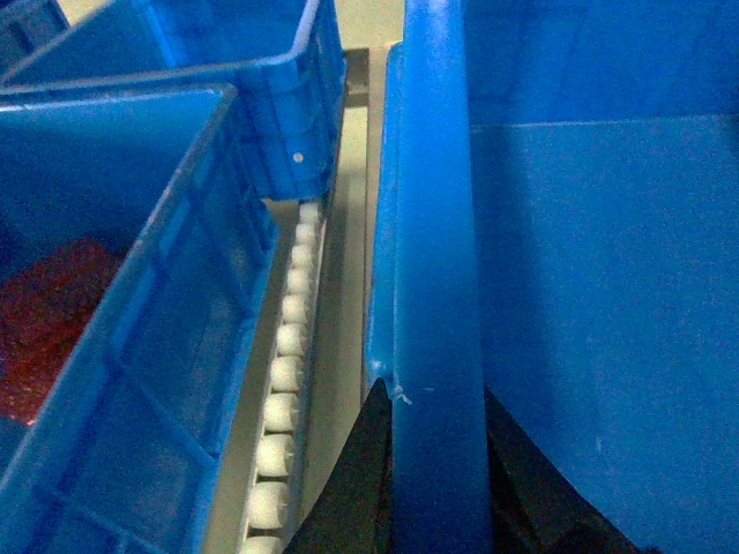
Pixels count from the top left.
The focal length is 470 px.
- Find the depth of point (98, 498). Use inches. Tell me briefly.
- In camera coordinates, point (98, 498) has a depth of 8.4 in.
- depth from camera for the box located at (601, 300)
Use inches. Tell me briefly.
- Measured from the camera, the box located at (601, 300) is 10.2 in away.
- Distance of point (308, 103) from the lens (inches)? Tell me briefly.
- Point (308, 103) has a depth from the camera of 18.7 in.
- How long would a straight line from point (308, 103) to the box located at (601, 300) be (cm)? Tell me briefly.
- Between point (308, 103) and the box located at (601, 300), the distance is 35.2 cm.
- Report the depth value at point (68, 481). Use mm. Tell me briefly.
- The depth of point (68, 481) is 195 mm.
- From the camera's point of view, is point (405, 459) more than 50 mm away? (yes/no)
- yes
